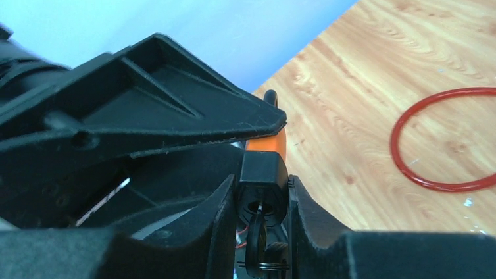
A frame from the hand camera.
Q: Are the gripper fingertips closer than 51mm to the black-headed key seen at [255, 242]? Answer in JSON.
A: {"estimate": true}
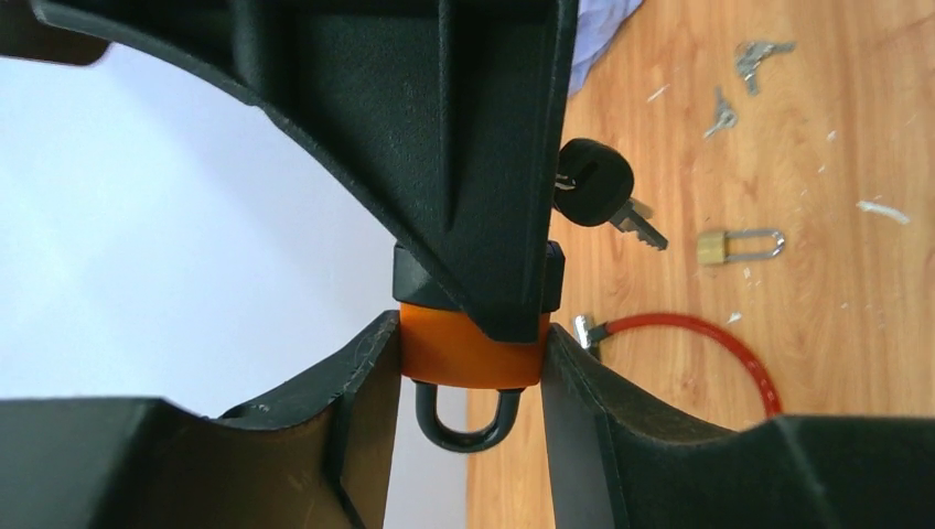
Q: Are the gripper fingertips closer than 720mm to the small brass padlock seen at [717, 246]? Answer in JSON.
A: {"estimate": true}
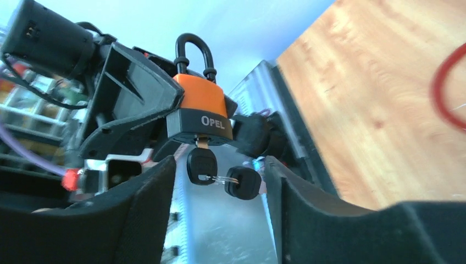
Q: Are the gripper fingertips closer than 81mm to the padlock seen at [198, 102]? Answer in JSON.
A: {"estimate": true}
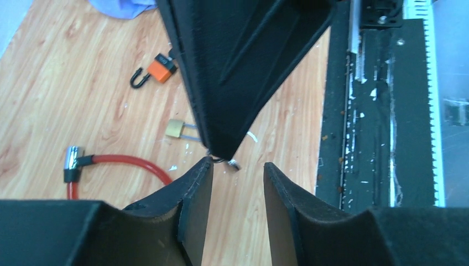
Q: Are the gripper fingertips closer than 400mm to the brass padlock seen at [177, 128]? Answer in JSON.
A: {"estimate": true}
